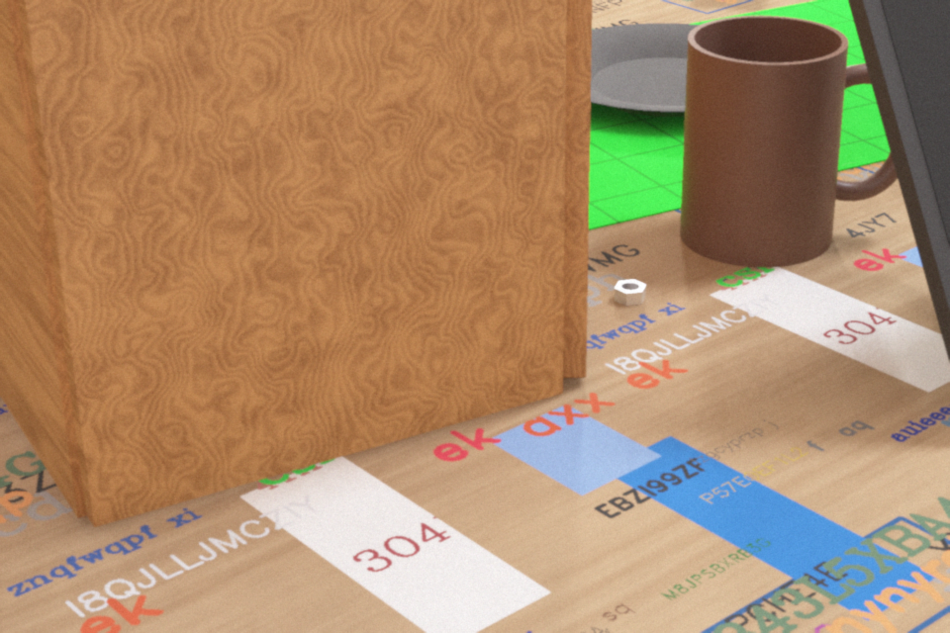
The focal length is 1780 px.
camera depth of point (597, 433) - 71cm.
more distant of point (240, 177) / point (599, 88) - Point (599, 88).
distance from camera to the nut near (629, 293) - 81cm.
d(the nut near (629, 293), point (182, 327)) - 25cm.
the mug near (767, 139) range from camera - 82cm.
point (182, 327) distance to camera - 64cm.
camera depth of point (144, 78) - 60cm.
